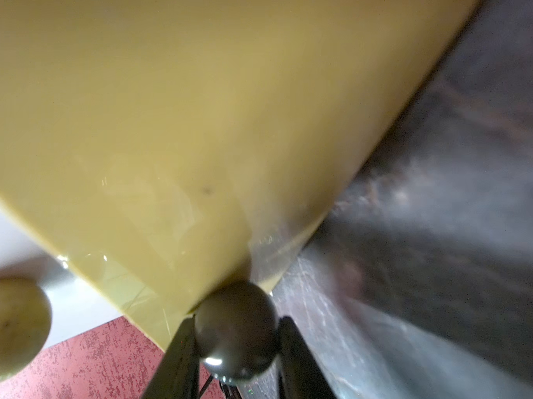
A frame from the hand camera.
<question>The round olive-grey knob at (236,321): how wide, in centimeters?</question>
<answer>2.6 cm</answer>
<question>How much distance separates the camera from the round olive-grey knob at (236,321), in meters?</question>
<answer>0.078 m</answer>
